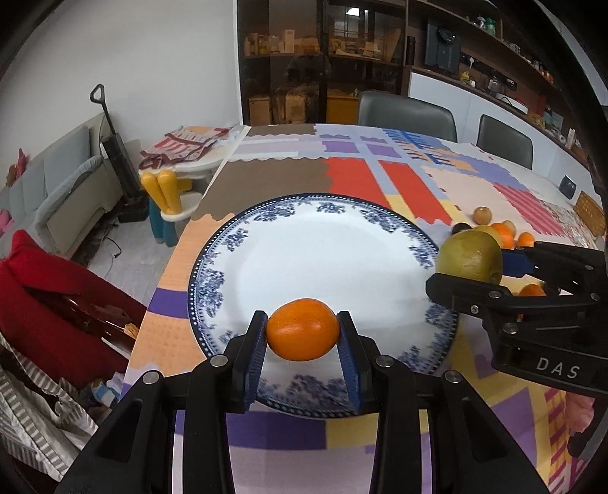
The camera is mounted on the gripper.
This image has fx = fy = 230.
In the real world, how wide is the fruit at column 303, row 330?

about 1.3 inches

